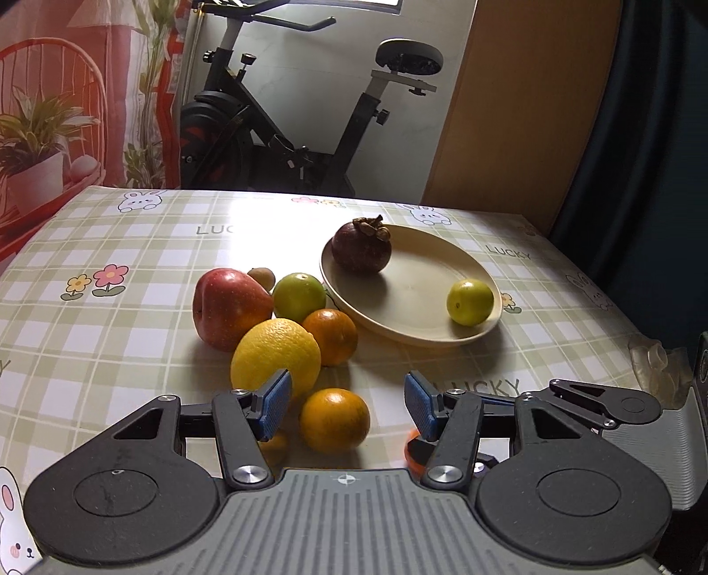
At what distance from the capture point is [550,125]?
0.530 m

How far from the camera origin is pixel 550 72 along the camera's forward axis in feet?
1.513

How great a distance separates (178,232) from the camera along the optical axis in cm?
36.2

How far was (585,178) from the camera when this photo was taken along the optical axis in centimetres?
54.6

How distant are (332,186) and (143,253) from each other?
859 millimetres

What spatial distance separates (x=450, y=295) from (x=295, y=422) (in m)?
0.187

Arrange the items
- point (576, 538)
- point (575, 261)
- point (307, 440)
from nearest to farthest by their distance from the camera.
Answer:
point (576, 538) → point (307, 440) → point (575, 261)

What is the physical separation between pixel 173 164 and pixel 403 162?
3.044 ft

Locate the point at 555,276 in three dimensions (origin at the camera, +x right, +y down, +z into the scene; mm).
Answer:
(335, -36, 459)

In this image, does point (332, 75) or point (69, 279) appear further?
point (332, 75)

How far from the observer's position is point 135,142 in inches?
28.11

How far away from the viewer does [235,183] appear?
45.69 inches

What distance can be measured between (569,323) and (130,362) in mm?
485

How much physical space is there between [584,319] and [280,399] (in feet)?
1.460

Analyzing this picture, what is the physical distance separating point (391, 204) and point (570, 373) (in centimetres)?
38.2

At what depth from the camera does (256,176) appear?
1161mm

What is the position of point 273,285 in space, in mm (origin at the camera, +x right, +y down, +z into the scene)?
(-69, -12, 304)

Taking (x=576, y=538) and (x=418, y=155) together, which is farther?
(x=418, y=155)

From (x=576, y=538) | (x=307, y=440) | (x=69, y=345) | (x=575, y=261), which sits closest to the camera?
(x=576, y=538)

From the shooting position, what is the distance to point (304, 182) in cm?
107.1

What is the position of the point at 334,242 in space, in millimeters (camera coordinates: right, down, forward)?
(-14, -57, 332)

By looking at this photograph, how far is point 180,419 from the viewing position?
0.086 metres

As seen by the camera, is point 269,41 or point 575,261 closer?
point 575,261
